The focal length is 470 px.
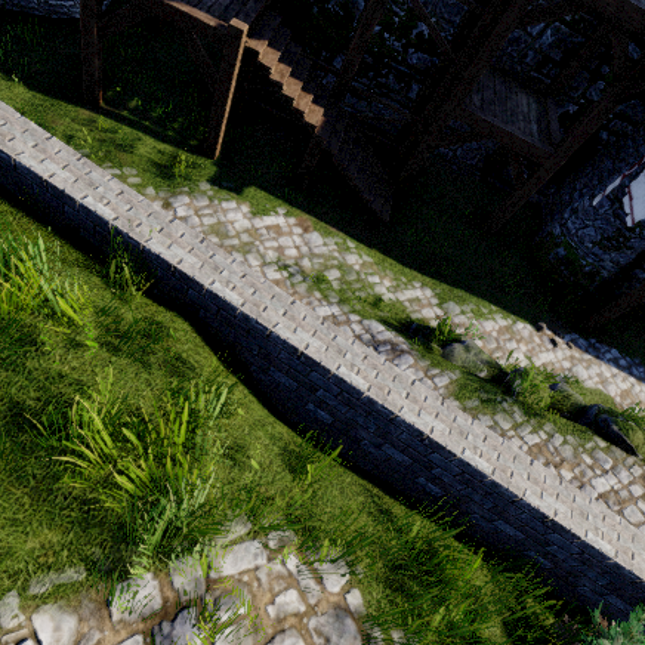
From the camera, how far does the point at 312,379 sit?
16.0 ft

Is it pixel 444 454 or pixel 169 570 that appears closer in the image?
pixel 169 570

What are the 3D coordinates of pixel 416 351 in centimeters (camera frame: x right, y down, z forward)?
(200, 65, 1022)

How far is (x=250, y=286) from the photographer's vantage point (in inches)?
189

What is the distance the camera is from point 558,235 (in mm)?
14417

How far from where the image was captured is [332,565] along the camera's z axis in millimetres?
3812

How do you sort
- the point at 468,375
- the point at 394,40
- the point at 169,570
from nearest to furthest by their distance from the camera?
the point at 169,570 < the point at 468,375 < the point at 394,40

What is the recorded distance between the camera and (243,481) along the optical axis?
12.9ft

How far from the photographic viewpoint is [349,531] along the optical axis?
12.4 feet

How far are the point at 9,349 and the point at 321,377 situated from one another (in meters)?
2.73

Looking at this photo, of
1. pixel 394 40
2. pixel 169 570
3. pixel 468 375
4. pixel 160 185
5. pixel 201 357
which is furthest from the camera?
pixel 394 40

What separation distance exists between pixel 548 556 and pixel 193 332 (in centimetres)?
460

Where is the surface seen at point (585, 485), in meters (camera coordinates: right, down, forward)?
(4.88, 3.08, 8.86)

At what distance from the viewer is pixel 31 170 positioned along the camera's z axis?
4.59 metres

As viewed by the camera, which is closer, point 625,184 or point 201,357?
point 201,357

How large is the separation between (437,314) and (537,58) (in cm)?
810

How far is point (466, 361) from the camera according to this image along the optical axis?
34.1ft

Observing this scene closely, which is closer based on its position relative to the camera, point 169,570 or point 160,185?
point 169,570

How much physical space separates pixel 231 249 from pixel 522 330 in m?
7.84

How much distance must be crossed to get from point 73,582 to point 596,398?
1292cm

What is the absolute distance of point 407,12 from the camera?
13700mm

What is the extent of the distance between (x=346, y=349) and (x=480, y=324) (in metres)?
8.31

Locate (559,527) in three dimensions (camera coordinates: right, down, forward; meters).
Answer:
(2.38, 2.07, 4.74)
